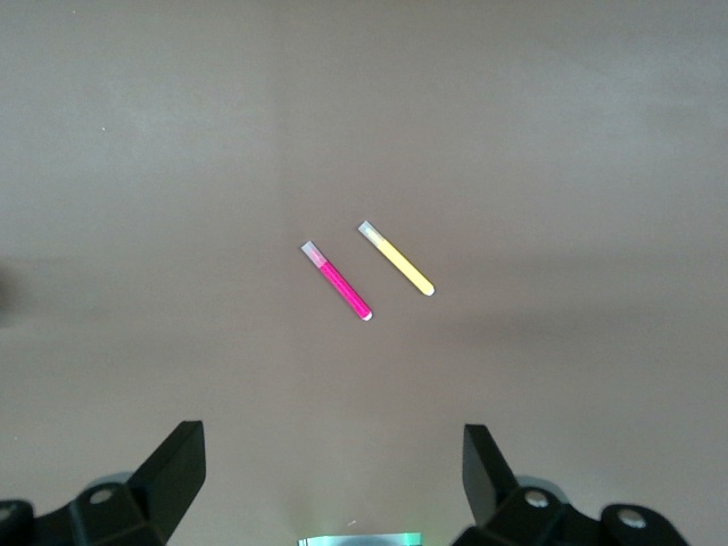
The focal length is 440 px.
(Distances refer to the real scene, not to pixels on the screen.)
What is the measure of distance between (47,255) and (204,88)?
1.008 ft

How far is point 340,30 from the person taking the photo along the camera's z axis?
522 mm

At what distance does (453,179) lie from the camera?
564 millimetres

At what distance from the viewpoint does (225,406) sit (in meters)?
0.636

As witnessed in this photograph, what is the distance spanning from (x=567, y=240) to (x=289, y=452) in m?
0.497

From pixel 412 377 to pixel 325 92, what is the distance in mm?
397

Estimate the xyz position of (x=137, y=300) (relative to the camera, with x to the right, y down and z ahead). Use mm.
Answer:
(-313, 36, 597)

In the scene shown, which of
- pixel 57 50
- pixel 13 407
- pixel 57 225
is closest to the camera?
pixel 57 50

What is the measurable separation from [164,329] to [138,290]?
0.063 metres

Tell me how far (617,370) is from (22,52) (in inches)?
34.55

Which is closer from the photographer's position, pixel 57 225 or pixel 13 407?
pixel 57 225

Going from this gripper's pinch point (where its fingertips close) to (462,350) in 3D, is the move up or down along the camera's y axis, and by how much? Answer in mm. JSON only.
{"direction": "down", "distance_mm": 47}

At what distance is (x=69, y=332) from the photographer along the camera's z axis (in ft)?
1.988

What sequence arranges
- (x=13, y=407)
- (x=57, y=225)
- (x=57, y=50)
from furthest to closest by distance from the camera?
(x=13, y=407), (x=57, y=225), (x=57, y=50)

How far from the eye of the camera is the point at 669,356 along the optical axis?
0.626 meters

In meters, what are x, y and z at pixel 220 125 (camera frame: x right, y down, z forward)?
(-0.183, -0.186, 0.545)

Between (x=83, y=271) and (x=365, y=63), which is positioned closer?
(x=365, y=63)

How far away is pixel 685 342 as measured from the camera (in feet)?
2.039

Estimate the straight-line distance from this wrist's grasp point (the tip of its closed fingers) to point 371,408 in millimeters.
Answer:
495

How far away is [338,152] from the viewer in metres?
0.555

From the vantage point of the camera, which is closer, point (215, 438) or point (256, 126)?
point (256, 126)

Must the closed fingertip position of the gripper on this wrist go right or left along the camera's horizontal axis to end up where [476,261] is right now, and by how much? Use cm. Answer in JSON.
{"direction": "right", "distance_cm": 15.7}

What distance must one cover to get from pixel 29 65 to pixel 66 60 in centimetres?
4.5

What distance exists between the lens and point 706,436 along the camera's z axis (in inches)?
25.86

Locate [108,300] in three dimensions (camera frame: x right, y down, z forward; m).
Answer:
(-0.352, 0.036, 0.596)

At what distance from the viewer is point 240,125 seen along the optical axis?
21.48 inches

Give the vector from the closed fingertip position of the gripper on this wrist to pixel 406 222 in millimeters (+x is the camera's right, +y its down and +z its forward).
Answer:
(63, -128, 413)
